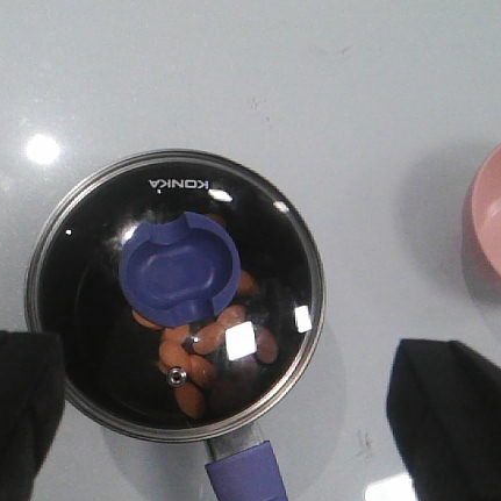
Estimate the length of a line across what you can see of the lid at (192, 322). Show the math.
True size ~ 17.0 cm
Edge pixels: (107, 168), (247, 421)
Size in the image = sqrt((247 - 107)**2 + (421 - 168)**2) = 289 px
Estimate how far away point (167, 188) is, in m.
0.34
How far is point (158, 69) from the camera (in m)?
0.47
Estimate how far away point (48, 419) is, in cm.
9.5
